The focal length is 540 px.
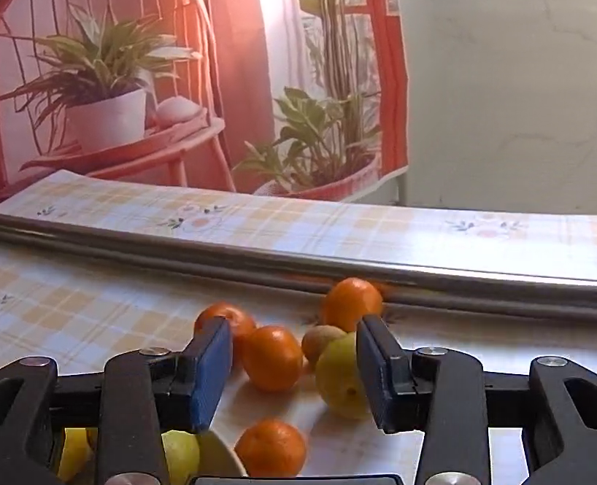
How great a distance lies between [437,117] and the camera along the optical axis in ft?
4.46

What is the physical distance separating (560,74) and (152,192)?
107.4 cm

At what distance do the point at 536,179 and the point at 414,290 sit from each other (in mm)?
1157

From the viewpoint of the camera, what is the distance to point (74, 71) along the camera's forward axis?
2.530 ft

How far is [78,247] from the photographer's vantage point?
1.549 ft

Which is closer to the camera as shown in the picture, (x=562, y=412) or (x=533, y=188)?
(x=562, y=412)

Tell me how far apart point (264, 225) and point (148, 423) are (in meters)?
0.43

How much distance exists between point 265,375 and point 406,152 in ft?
3.59

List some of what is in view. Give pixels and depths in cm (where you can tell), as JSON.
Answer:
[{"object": "small brown fruit", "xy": [320, 339]}, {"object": "yellow-green citrus", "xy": [339, 375], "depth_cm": 27.0}]

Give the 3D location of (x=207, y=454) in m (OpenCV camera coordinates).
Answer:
(-0.042, 0.100, 0.242)

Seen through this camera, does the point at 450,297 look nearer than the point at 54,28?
Yes

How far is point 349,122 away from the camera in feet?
3.79

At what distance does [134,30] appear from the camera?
0.81 metres

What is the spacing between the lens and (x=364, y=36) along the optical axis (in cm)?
110.7

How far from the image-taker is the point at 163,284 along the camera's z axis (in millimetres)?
427

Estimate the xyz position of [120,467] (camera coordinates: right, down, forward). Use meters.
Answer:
(-0.023, 0.029, 0.063)

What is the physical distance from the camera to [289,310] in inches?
14.94

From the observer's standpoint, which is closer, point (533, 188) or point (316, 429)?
point (316, 429)
